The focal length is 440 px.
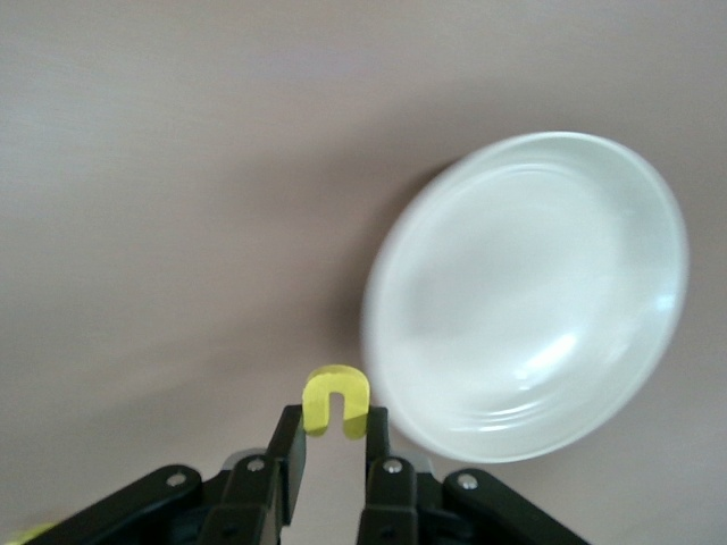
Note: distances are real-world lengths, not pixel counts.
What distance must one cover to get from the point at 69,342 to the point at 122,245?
5.8cm

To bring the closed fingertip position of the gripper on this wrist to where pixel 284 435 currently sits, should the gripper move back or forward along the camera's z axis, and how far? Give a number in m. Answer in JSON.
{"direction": "back", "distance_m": 0.027}

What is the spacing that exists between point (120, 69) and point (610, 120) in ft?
0.836

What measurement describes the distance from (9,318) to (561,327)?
0.995ft

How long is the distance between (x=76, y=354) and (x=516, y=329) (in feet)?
0.802

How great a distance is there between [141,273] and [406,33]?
0.176 meters

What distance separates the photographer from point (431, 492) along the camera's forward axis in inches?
4.46

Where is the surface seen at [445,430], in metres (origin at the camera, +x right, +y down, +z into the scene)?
(0.049, 0.097, 0.272)

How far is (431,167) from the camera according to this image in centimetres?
23.5

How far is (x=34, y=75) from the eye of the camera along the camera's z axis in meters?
0.186

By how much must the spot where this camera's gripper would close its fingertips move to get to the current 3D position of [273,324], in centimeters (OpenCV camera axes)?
(-4.0, -3.2, 7.7)

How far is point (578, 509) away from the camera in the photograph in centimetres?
33.6

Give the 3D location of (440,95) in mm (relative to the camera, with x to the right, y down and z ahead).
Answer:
(38, -92, 225)

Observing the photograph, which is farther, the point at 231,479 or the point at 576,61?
the point at 576,61

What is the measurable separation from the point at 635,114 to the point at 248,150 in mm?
219

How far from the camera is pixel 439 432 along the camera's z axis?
269 millimetres

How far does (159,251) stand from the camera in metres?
0.217

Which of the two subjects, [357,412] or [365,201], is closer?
[357,412]

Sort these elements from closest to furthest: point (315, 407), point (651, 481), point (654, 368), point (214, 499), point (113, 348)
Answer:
point (214, 499) → point (315, 407) → point (113, 348) → point (654, 368) → point (651, 481)

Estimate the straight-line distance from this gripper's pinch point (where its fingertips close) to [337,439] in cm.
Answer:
11.6

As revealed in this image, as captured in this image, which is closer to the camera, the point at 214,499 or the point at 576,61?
the point at 214,499

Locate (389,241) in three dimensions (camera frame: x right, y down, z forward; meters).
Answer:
(0.011, -0.016, 0.219)

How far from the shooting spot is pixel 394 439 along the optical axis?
280 mm

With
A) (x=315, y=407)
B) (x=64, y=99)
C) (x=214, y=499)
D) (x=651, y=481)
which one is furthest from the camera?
(x=651, y=481)

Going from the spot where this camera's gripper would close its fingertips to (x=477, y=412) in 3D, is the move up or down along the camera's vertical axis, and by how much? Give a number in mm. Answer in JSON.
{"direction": "down", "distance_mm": 28}

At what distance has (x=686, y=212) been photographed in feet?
0.916

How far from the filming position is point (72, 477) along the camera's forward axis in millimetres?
240
